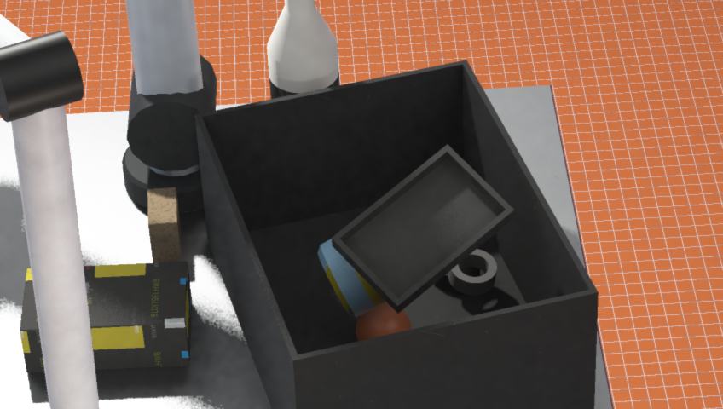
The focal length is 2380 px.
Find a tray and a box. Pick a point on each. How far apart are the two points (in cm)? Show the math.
Tray: pixel (422, 228), depth ~ 237.0 cm
Box: pixel (164, 225), depth ~ 254.5 cm
Gap across the image ~ 27.1 cm
Depth gap = 254.5 - 237.0 = 17.5 cm
Straight-line distance = sqrt(gap across the image**2 + depth gap**2) = sqrt(27.1**2 + 17.5**2) = 32.3 cm
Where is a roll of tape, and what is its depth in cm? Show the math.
Location: (474, 282)
Edges: (458, 290), (494, 260)
Apparent span = sqrt((494 - 458)**2 + (290 - 260)**2) = 47 px
Real span ~ 5.1 cm
Depth = focal length * real span / apparent span = 2380 * 5.1 / 47 = 258.3 cm
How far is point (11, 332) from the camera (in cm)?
249.9
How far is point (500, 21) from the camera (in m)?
4.436
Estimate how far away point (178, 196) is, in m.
2.624
